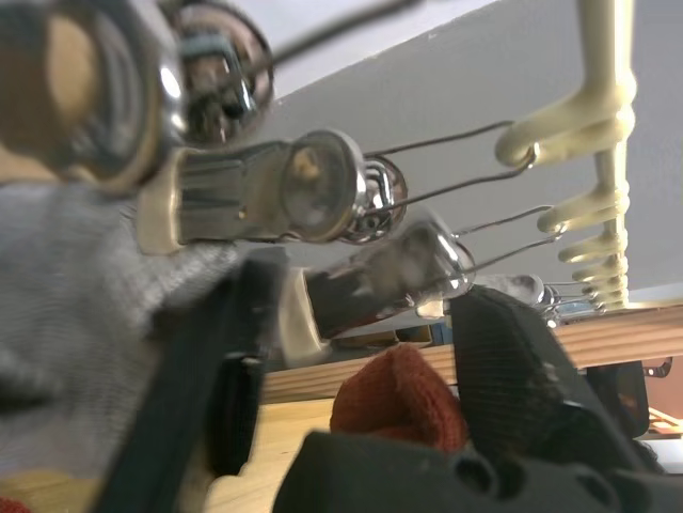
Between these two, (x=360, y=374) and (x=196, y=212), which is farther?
(x=360, y=374)

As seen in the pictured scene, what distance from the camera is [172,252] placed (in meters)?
0.07

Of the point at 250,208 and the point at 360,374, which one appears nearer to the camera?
the point at 250,208

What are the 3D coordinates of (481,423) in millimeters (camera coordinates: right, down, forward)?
(26, 31, 76)

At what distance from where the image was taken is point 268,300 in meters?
0.07

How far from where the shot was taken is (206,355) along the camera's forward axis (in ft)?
0.20

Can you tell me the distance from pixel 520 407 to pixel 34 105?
9.5 centimetres

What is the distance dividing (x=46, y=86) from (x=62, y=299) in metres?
0.04

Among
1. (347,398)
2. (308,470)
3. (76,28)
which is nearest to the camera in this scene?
(308,470)

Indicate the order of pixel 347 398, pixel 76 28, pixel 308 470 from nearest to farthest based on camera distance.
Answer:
pixel 308 470, pixel 76 28, pixel 347 398

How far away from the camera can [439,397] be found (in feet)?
0.27

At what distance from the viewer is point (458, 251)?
0.267ft

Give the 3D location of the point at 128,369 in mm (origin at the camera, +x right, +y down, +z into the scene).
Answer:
(-38, 21, 75)

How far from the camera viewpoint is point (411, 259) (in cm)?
7.8

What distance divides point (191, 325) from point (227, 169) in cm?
2.6

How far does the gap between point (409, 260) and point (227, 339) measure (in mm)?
35

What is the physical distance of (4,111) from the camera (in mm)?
69

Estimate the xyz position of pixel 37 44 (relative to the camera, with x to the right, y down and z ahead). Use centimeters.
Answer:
(-4.9, -3.4, 6.7)

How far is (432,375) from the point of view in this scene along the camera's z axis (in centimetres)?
8.7

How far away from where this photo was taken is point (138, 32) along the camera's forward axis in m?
0.07

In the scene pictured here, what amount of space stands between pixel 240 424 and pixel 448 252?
47mm

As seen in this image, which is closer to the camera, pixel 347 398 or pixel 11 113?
pixel 11 113

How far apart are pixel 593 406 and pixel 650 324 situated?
425 millimetres
